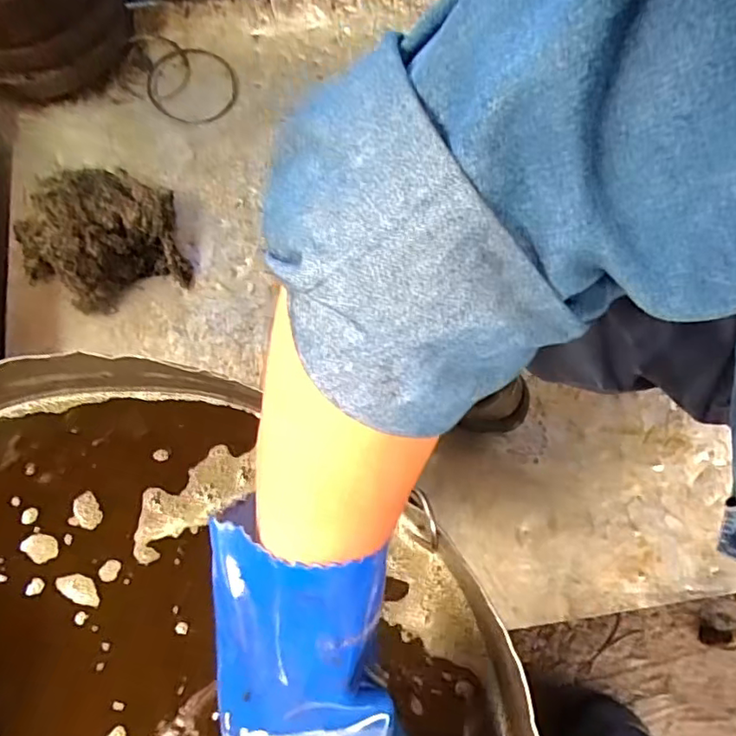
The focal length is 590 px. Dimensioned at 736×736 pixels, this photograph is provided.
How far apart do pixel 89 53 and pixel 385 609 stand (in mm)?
879

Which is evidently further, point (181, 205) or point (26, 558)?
point (181, 205)

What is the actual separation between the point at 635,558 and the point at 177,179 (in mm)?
793

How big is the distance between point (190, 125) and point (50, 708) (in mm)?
765

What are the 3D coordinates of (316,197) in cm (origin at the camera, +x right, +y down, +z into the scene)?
(-1.4, -4.6, 16.1)

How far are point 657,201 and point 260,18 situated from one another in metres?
0.931

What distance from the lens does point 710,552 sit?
27.68 inches

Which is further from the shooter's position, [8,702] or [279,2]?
[279,2]

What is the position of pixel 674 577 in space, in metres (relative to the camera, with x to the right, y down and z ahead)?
(0.358, 0.245, 0.691)

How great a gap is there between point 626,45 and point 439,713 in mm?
413

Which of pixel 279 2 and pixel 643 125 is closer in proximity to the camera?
pixel 643 125

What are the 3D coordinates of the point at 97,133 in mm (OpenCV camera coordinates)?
(-401, -347, 879)

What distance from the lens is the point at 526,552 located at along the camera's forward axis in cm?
69.8

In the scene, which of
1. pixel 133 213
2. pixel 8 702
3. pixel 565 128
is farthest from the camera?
pixel 133 213

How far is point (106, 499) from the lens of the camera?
44.4 cm

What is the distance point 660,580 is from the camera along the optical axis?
2.260 ft

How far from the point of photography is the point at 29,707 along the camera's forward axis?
1.316 feet

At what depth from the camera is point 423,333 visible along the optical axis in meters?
0.161

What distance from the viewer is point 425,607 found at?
42.7cm

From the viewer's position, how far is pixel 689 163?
137 mm

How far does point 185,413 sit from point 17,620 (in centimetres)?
18.1

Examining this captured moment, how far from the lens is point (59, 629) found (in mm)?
414

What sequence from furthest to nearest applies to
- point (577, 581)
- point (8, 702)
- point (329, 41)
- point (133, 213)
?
point (329, 41)
point (133, 213)
point (577, 581)
point (8, 702)
